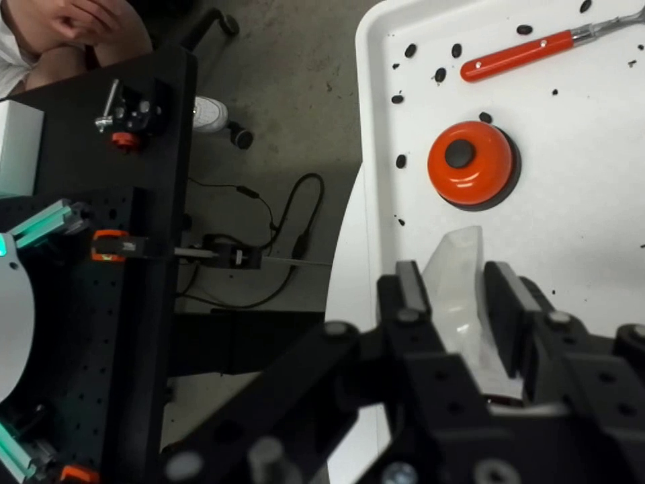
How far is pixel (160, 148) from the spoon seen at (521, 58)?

321 mm

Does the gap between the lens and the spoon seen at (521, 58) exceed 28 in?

no

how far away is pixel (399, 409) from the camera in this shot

115 mm

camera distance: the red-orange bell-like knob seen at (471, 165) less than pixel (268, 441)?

no

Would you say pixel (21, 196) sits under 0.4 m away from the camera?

no

